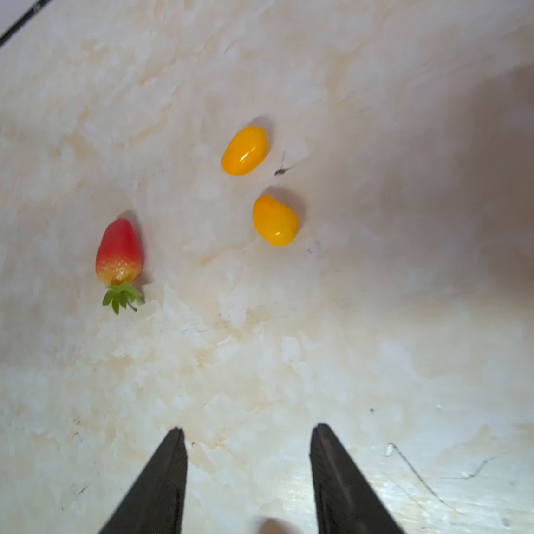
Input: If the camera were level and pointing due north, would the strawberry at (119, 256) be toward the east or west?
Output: West.
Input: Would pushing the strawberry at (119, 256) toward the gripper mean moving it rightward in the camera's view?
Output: Yes.
